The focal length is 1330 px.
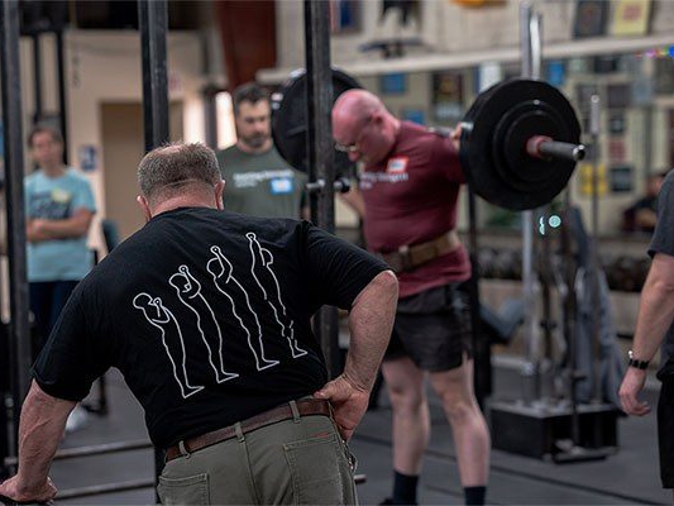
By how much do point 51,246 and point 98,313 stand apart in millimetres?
3965

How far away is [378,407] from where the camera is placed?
703 cm

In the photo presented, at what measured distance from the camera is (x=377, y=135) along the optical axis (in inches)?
180

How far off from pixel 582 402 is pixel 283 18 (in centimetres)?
580

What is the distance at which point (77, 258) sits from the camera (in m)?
6.44

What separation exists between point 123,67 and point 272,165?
22.4 ft

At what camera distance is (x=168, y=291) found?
8.37 feet

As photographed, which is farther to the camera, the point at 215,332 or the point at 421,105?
the point at 421,105

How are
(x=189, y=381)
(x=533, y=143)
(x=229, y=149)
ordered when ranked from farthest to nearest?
(x=229, y=149)
(x=533, y=143)
(x=189, y=381)

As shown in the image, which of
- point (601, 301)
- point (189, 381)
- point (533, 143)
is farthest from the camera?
point (601, 301)

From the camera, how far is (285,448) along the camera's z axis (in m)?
2.57

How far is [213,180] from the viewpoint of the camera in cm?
273

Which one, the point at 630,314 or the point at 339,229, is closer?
the point at 630,314

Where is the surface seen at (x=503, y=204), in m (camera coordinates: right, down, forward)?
(0.52, -0.15, 4.12)

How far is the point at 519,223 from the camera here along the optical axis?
834 cm

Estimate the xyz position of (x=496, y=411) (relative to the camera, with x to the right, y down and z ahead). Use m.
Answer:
(0.71, 0.71, 5.94)

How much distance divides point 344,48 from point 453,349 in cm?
597

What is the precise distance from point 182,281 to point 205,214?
162mm

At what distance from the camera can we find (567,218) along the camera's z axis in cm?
603

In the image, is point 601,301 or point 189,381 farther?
point 601,301

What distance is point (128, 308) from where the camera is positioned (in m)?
2.56

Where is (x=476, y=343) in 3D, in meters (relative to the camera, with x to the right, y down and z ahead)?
(0.67, 0.43, 6.37)

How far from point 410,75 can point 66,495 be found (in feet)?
16.6
